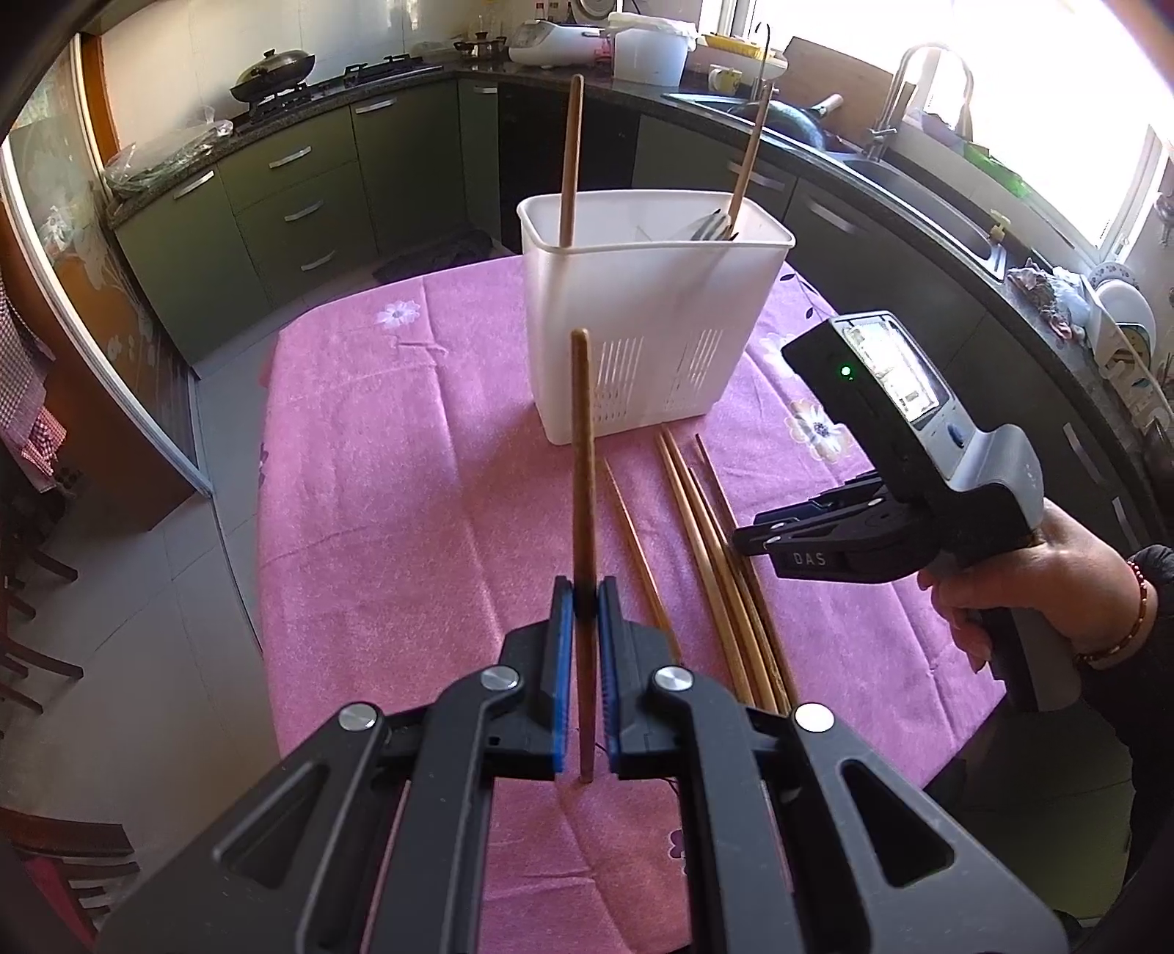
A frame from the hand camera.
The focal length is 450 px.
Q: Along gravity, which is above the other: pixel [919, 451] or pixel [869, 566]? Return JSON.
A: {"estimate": "pixel [919, 451]"}
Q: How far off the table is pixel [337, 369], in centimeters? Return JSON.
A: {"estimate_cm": 0.0}
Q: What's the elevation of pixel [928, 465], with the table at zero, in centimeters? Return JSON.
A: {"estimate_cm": 15.8}
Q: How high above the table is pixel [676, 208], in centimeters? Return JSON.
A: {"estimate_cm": 14.6}
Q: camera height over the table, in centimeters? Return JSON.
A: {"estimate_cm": 25.7}
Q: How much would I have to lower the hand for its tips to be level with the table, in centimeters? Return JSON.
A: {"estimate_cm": 12.7}
